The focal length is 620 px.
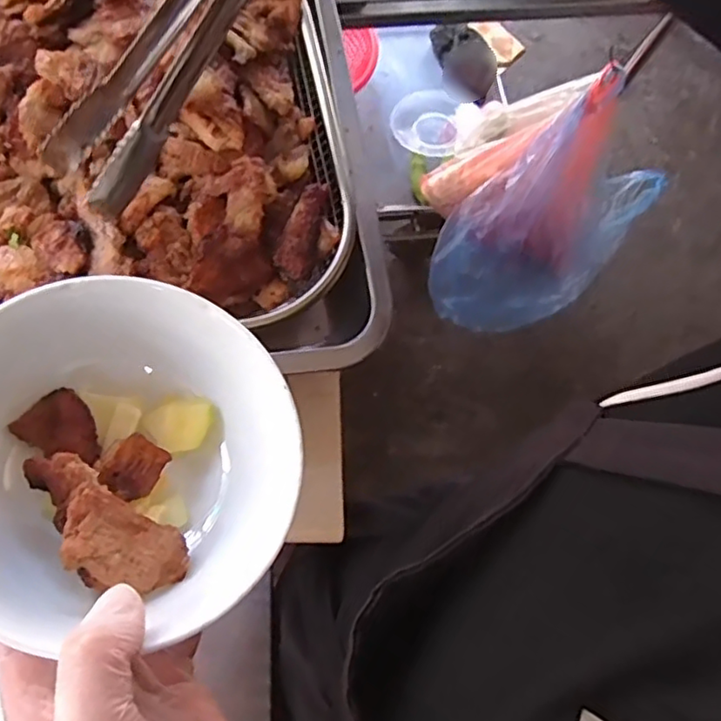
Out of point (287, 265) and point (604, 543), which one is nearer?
point (604, 543)

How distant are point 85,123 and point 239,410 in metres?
0.20

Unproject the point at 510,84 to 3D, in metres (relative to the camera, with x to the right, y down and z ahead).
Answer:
(0.363, -0.699, 1.719)

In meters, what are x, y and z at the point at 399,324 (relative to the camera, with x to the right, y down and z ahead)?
(0.073, -0.076, 1.426)

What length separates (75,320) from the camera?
0.26 metres

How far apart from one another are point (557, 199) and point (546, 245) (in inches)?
3.00

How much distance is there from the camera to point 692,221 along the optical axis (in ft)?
5.69

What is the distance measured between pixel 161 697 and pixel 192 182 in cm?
25.8

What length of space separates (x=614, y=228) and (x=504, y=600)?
0.98 m

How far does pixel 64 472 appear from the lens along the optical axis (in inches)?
9.34

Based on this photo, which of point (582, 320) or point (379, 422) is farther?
point (582, 320)

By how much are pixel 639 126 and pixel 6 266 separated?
5.474ft

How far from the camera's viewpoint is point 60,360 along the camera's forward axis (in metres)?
0.26

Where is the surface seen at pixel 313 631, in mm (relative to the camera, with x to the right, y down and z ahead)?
(-35, 185, 416)

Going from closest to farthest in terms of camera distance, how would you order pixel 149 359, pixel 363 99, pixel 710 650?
pixel 710 650, pixel 149 359, pixel 363 99

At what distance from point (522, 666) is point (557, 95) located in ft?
3.14

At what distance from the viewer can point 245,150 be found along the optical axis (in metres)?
0.35

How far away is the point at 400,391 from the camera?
4.609 ft

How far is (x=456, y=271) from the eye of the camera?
3.501ft

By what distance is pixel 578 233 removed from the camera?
43.00 inches

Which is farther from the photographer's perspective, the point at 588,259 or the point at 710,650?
the point at 588,259

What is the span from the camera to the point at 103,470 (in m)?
0.25

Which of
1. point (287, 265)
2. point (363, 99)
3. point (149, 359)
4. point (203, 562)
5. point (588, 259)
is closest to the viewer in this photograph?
point (203, 562)
